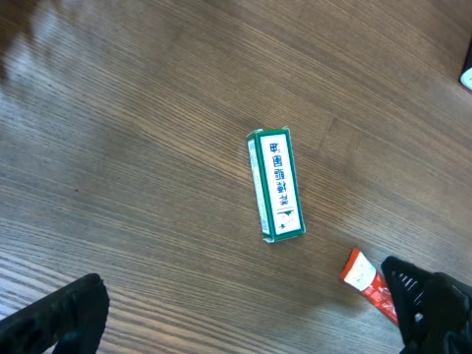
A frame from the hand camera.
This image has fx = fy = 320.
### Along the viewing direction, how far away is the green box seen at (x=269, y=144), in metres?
0.271 meters

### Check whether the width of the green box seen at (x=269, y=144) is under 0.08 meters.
Yep

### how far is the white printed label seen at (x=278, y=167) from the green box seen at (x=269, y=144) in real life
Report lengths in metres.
0.021 meters

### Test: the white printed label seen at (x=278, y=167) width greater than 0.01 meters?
Yep

